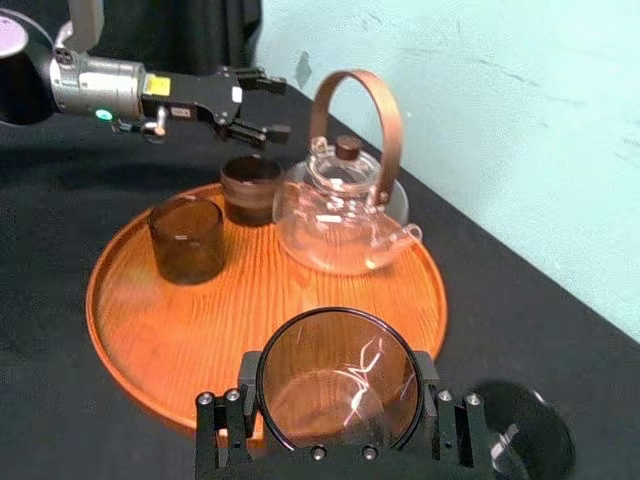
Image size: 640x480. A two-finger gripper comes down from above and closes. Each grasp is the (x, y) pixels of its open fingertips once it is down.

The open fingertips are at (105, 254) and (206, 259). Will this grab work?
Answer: No

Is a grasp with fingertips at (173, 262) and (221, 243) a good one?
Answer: No

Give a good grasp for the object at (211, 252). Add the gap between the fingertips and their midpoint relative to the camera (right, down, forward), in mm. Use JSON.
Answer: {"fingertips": [[140, 246], [234, 235]], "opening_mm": 86, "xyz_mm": [-127, -5, 374]}

